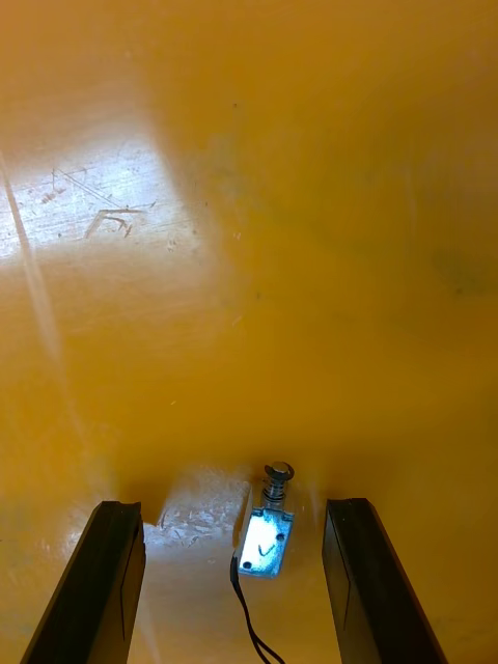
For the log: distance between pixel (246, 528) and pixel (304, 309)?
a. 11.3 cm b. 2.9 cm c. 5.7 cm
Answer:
c.
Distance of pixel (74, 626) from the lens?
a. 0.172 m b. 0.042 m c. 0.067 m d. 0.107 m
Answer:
c.
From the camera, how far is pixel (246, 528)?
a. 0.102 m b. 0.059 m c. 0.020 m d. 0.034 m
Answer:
a.
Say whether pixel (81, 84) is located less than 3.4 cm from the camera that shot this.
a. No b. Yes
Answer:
a.
